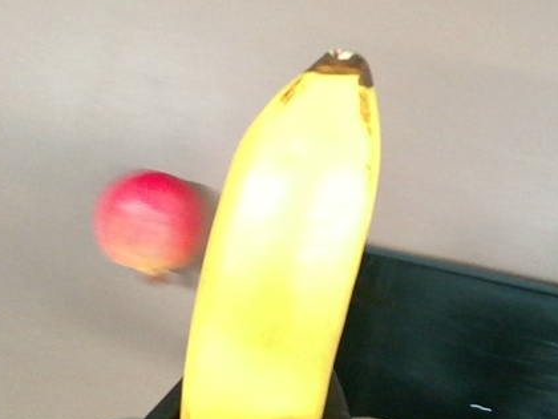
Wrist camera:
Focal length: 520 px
[request] Is the distance from the camera to the banana at (279, 291) greater than the distance to the spot at pixel (457, 17)? Reply YES or NO.
[reply] NO
[request] depth from camera for the spot at pixel (391, 418)
A rough figure will do.
[reply] approximately 414 mm
[request] How far off is the banana at (279, 291) from the spot at pixel (207, 326)? A rough figure will do.
[reply] approximately 19 mm
[request] Has the spot at pixel (496, 174) got more than 750 mm of space between it and the camera? Reply YES or NO.
[reply] NO
[request] Is it the spot at pixel (207, 326) or the spot at pixel (136, 144) that's closer to the camera?
[reply] the spot at pixel (207, 326)
[request] Could you check if the spot at pixel (110, 123) is closer to the camera than 850 mm? Reply YES or NO.
[reply] YES
[request] I'd like to know the distance between the spot at pixel (136, 144) and the spot at pixel (391, 418). A rough figure will do.
[reply] approximately 311 mm
[request] What's the camera depth reading for the spot at pixel (157, 293)? A rough figure will do.
[reply] approximately 444 mm
